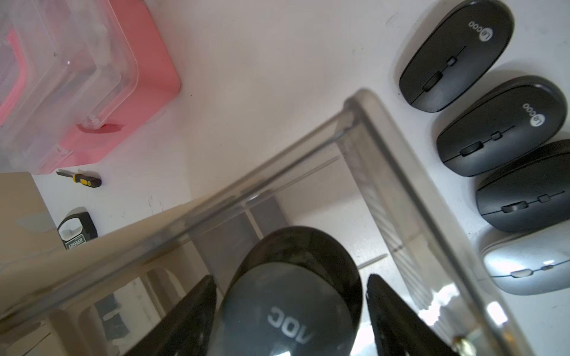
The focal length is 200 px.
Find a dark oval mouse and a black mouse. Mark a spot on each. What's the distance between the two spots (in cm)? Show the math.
Dark oval mouse: pixel (523, 195), depth: about 17.9 cm
Black mouse: pixel (466, 43), depth: about 17.1 cm
Offset across the image: about 13.6 cm
Depth offset = 17.9 - 17.1 = 0.8 cm
Straight-line distance = sqrt(offset across the image^2 + depth offset^2) = sqrt(13.6^2 + 0.8^2) = 13.6 cm
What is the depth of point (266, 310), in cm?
8.0
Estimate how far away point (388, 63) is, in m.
0.213
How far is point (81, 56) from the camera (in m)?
0.201
